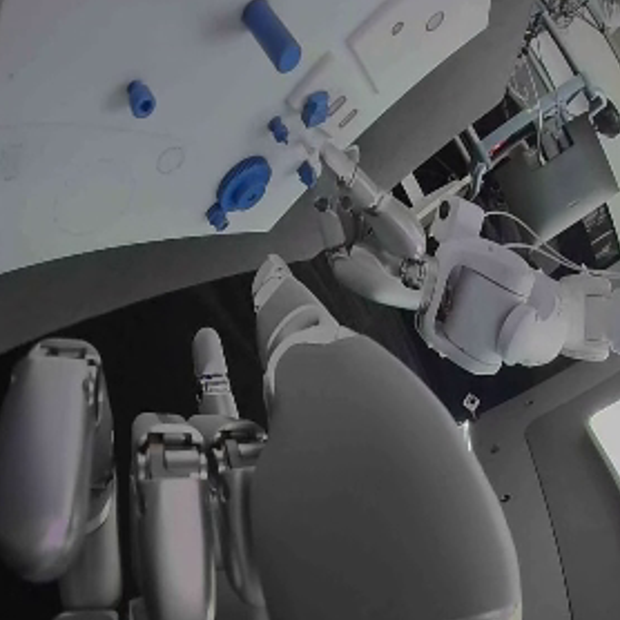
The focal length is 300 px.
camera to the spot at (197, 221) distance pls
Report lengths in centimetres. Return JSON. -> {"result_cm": 31}
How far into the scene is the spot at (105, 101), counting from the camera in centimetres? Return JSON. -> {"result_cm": 12}
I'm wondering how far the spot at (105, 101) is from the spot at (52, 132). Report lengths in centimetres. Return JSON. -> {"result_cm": 4}
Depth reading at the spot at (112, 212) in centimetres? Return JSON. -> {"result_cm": 20}
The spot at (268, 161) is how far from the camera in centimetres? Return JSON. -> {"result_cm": 31}
